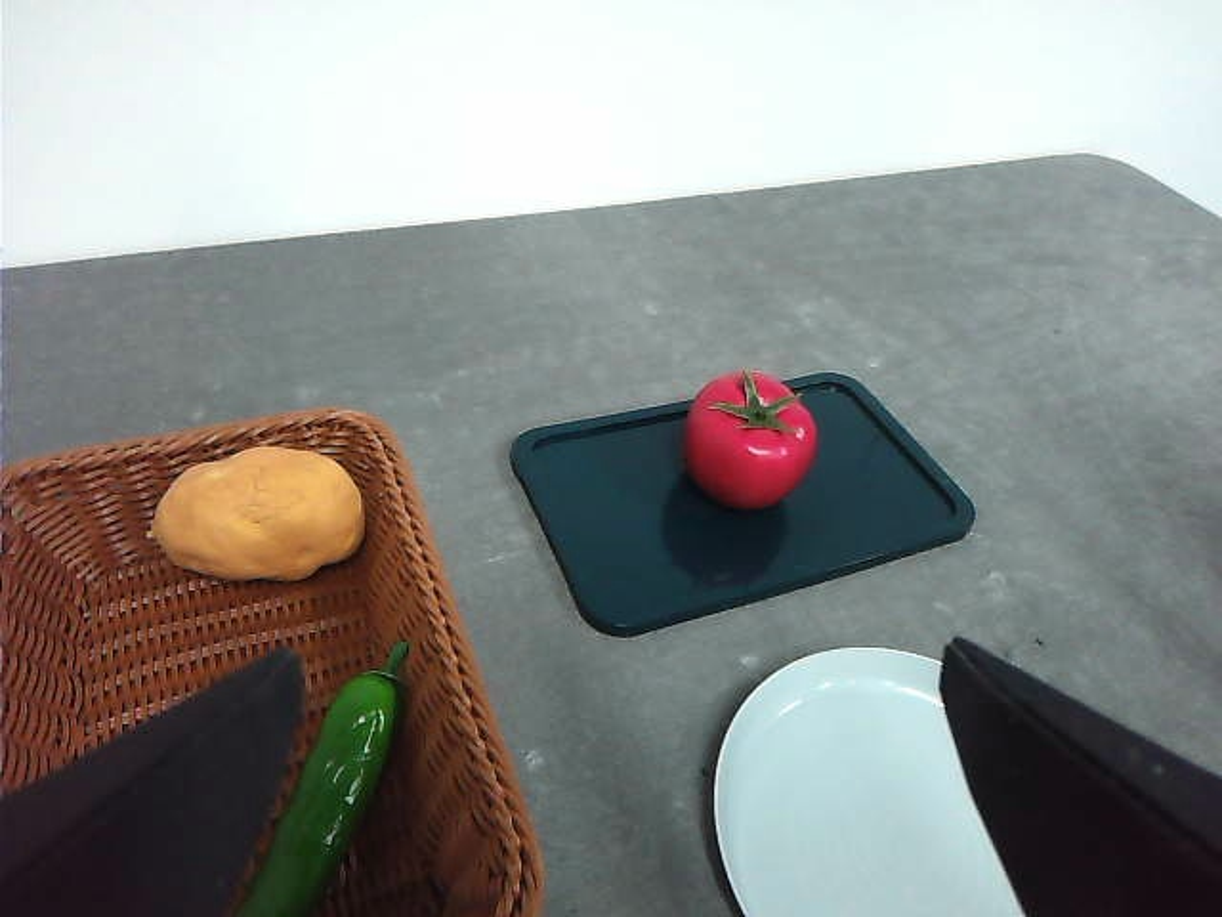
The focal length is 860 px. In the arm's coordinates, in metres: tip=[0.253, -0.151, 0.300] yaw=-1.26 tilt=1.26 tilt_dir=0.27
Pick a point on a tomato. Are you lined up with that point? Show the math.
Tomato: at (749, 436)
Spot straight below the gripper: below the picture
Error right in the picture ≈ 0.090 m
Error up in the picture ≈ 0.320 m
Picture right, in the arm's axes = (cos(yaw), sin(yaw)) = (cos(-1.26), sin(-1.26)) = (0.306, -0.952)
Picture up, in the arm's axes = (-sin(yaw), cos(yaw)) = (0.952, 0.306)
Move = error right × picture right + error up × picture up = 0.090 × (0.306, -0.952) + 0.320 × (0.952, 0.306) = (0.332, 0.012) m
New position = tip + move = (0.253, -0.151) + (0.332, 0.012) = (0.585, -0.139) m
Length of the move = √(0.332² + 0.012²) = 0.332 m
Lined up (within 0.02 m)? 0.332 ≥ 0.02, so no
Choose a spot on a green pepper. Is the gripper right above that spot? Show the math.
Green pepper: at (338, 784)
Spot straight below the gripper: below the picture
Error right in the picture ≈ -0.092 m
Error up in the picture ≈ 0.115 m
Picture right, in the arm's axes = (cos(yaw), sin(yaw)) = (cos(-1.26), sin(-1.26)) = (0.306, -0.952)
Picture up, in the arm's axes = (-sin(yaw), cos(yaw)) = (0.952, 0.306)
Move = error right × picture right + error up × picture up = -0.092 × (0.306, -0.952) + 0.115 × (0.952, 0.306) = (0.081, 0.123) m
New position = tip + move = (0.253, -0.151) + (0.081, 0.123) = (0.334, -0.028) m
Length of the move = √(0.081² + 0.123²) = 0.147 m
Lined up (within 0.02 m)? 0.147 ≥ 0.02, so no
